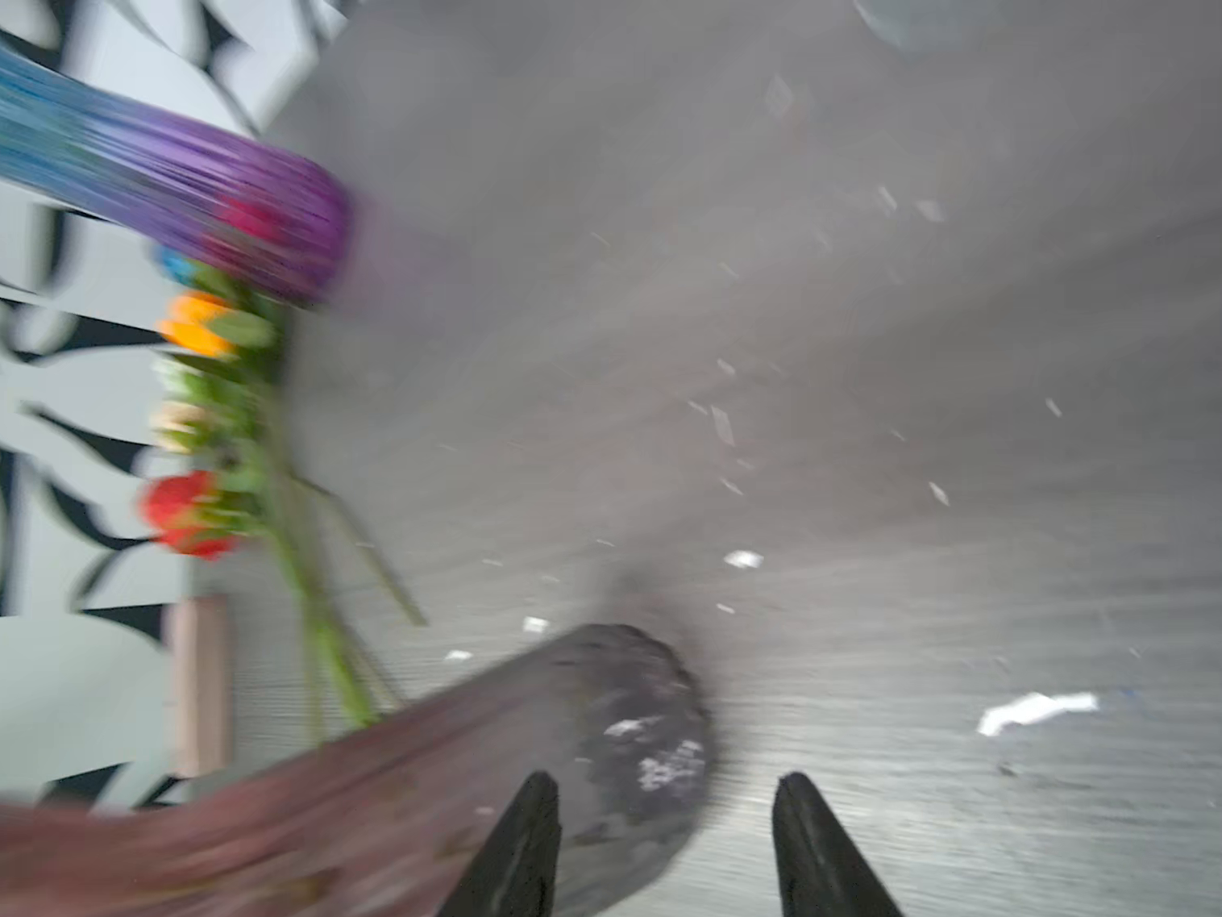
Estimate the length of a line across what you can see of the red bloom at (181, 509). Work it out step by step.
Physical span ≈ 7.8 cm
Opposite edges: (171, 477), (198, 556)
Span in pixels = sqrt((198 - 171)^2 + (556 - 477)^2) = 83 px
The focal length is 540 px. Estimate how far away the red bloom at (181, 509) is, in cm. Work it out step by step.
Distance = focal length * physical span / span in pixels = 540 * 7.8 / 83 = 50.7 cm
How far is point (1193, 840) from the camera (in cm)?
15.3
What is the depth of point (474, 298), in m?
0.359
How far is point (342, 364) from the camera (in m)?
0.465
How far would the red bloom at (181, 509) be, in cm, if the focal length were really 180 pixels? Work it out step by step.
Distance = focal length * physical span / span in pixels = 180 * 7.8 / 83 = 16.9 cm
